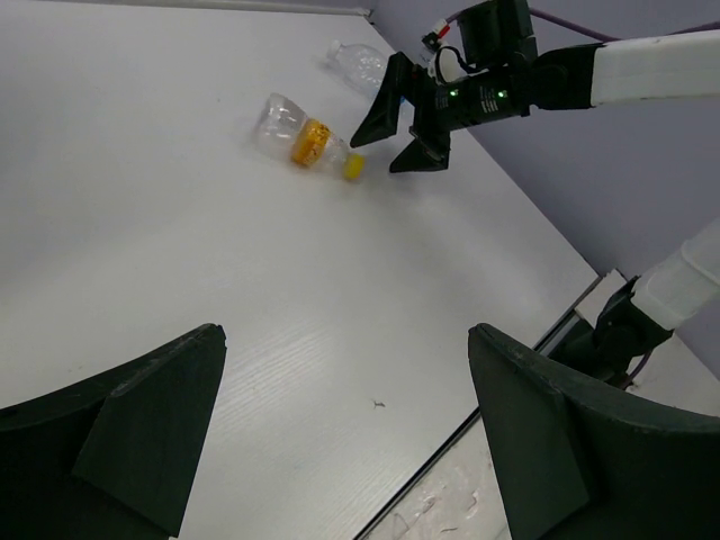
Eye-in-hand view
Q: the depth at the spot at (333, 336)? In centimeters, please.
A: It's 46.1 cm away.
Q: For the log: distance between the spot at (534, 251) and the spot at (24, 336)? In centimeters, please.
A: About 67.2 cm.
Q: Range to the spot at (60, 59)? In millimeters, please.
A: That's 492 mm.
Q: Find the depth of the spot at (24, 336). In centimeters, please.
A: Somewhere near 33.6 cm.
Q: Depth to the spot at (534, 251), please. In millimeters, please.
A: Approximately 721 mm.
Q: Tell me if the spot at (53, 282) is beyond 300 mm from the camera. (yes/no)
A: yes
